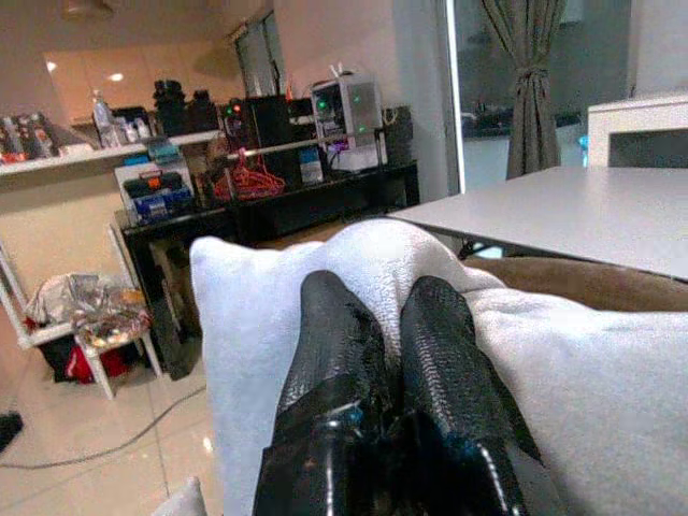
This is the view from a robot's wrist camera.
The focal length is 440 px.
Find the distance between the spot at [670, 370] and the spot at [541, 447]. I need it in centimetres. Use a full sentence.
The segment joining the spot at [670, 370] and the spot at [541, 447] has a length of 2.7 cm.
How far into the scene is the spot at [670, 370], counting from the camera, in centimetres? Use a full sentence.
The z-distance from the camera to the spot at [670, 370] is 7.7 cm.
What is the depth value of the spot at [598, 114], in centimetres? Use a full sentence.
The spot at [598, 114] lies at roughly 119.6 cm from the camera.
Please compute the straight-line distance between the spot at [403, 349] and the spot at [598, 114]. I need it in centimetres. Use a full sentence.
distance from the spot at [403, 349] to the spot at [598, 114] is roughly 137.6 cm
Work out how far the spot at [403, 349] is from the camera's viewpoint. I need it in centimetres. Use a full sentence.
The camera is separated from the spot at [403, 349] by 7.4 cm.
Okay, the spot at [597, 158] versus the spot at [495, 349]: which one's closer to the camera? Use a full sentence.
The nearer to the camera, of the spot at [597, 158] and the spot at [495, 349], is the spot at [495, 349].
